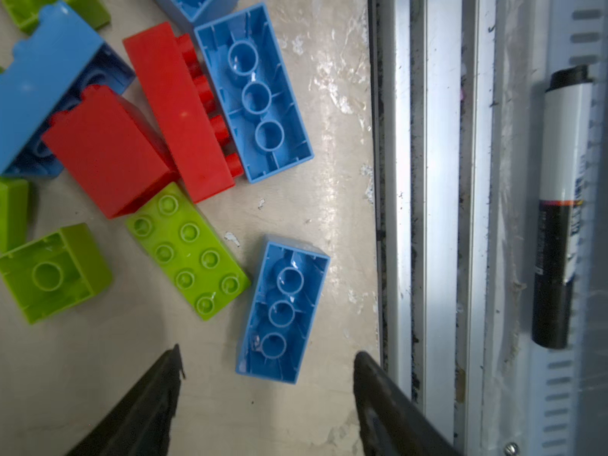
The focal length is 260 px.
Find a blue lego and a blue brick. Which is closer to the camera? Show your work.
Blue lego: at (65, 59), depth ≈ 9.5 cm
Blue brick: at (290, 277), depth ≈ 12.8 cm
Comparison: 9.5 < 12.8
Answer: blue lego
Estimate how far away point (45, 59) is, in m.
0.094
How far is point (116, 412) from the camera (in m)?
0.066
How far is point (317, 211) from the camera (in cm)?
14.3
